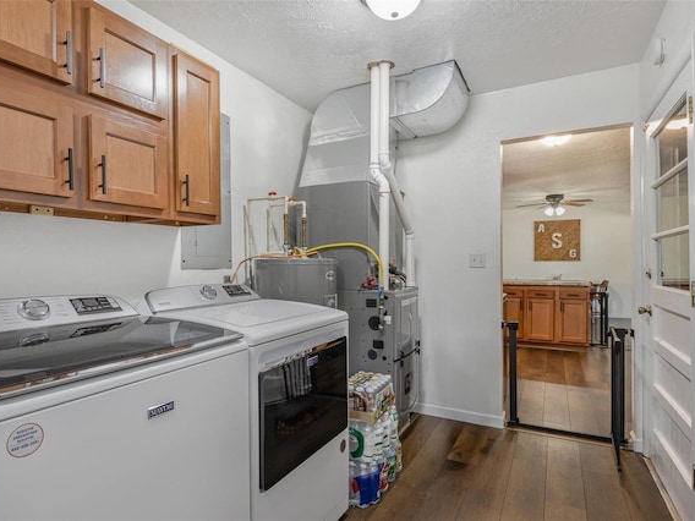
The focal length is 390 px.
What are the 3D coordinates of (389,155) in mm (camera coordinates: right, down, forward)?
(286, -719, 2699)

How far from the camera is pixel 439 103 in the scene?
2.53 m

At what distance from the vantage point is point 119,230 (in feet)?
5.82

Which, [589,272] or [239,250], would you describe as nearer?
[239,250]

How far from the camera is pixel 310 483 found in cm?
160

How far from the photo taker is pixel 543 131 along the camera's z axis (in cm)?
272

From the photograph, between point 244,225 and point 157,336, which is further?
point 244,225

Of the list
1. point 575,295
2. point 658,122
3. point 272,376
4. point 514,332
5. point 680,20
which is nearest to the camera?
point 272,376

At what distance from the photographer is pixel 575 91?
2.64m

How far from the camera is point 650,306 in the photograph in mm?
2274

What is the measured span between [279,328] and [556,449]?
2.10 meters

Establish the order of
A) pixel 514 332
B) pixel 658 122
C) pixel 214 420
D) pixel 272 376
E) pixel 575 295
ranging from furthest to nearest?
pixel 575 295 → pixel 514 332 → pixel 658 122 → pixel 272 376 → pixel 214 420

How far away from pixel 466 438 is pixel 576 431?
0.78 meters

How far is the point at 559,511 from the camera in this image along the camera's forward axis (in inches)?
74.3

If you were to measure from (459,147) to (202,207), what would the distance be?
198 cm

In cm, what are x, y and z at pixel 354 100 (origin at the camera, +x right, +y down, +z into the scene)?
(4, -112, 276)

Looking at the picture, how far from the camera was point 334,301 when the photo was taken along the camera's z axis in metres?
2.37

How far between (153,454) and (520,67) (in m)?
2.80

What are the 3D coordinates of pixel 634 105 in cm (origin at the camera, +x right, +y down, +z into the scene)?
(179, -97, 250)

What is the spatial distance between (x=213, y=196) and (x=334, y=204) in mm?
995

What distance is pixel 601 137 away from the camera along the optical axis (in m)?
3.67

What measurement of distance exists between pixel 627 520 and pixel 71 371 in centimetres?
232
